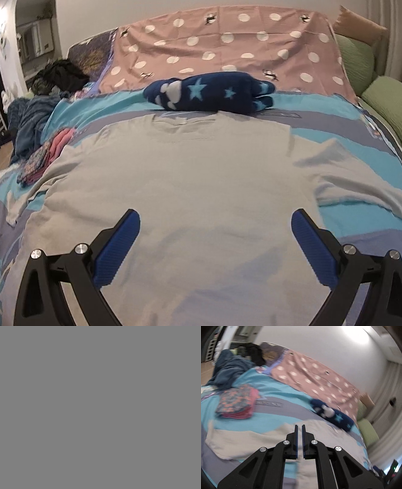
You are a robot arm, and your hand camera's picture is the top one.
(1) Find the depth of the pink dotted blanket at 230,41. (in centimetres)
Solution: Approx. 86.2 cm
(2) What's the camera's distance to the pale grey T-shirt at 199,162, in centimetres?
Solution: Approx. 28.6 cm
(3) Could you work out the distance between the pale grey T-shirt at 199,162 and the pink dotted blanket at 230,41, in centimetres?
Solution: Approx. 89.6 cm
